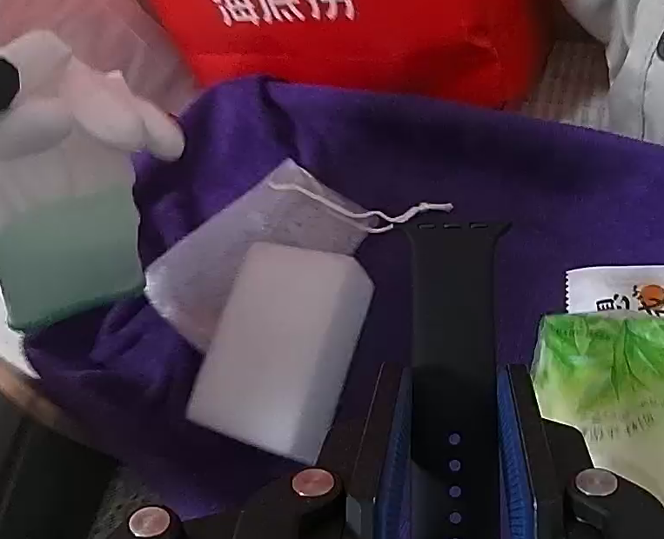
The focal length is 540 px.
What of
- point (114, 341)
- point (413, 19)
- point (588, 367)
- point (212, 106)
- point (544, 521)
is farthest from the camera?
point (212, 106)

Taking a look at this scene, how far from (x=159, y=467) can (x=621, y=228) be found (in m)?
0.218

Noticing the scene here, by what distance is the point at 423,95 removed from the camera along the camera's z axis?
0.864 feet

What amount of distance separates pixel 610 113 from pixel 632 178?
0.047m

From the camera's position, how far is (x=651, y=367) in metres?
0.153

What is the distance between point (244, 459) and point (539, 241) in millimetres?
159

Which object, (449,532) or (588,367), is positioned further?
(588,367)

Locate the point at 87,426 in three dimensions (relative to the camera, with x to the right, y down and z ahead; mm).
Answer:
(-113, 70, 218)

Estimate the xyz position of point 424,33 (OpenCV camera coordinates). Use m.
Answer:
(0.040, -0.110, 0.231)

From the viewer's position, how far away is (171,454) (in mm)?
215

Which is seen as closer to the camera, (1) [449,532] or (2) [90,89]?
(1) [449,532]

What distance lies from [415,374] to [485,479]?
0.030 meters

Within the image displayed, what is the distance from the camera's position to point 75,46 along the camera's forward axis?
0.317 metres

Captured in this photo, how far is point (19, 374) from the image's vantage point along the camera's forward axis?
21.9 centimetres

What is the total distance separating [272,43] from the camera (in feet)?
0.942

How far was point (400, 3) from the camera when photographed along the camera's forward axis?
0.727ft

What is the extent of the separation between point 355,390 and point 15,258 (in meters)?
0.143

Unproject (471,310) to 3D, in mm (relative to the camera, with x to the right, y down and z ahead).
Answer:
(35, 11, 131)

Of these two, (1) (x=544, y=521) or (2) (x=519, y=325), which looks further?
(2) (x=519, y=325)

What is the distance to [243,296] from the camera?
0.217 metres

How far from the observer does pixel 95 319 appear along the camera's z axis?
0.285 metres

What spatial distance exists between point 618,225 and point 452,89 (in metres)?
0.106

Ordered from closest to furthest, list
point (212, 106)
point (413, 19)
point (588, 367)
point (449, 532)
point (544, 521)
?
1. point (544, 521)
2. point (449, 532)
3. point (588, 367)
4. point (413, 19)
5. point (212, 106)
